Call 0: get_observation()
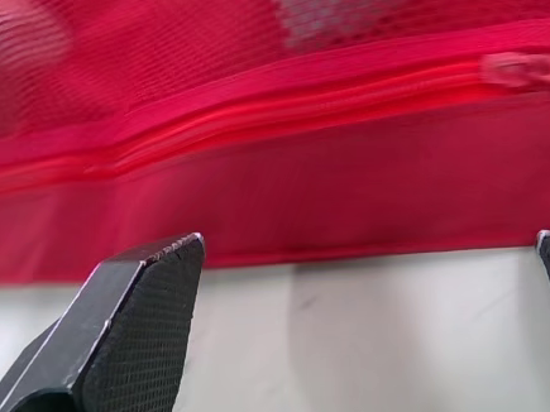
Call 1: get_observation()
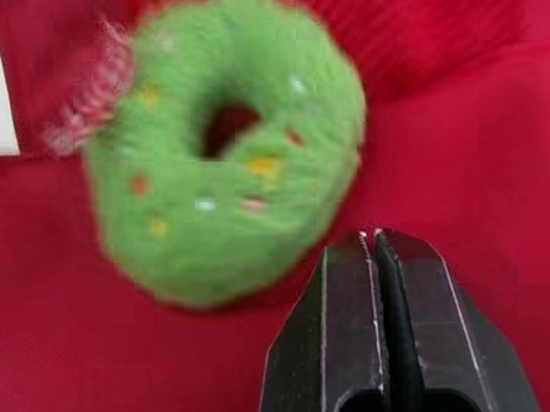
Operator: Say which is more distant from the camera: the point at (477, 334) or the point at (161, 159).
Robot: the point at (161, 159)
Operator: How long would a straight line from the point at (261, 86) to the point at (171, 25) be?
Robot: 2.3 centimetres
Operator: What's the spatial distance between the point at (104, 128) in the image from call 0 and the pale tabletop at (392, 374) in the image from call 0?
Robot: 9.7 centimetres
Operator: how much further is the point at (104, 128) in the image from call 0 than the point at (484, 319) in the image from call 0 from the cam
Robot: 4.1 centimetres
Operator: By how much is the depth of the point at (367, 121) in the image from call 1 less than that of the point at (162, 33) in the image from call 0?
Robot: 2.2 centimetres
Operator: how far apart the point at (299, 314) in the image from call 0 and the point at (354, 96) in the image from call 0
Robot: 5.0 centimetres
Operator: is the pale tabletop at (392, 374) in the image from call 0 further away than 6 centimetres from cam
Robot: yes
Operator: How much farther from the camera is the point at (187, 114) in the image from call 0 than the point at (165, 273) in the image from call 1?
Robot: 2.9 centimetres
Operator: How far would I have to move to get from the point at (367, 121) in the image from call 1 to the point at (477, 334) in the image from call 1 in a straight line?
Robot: 6.6 centimetres
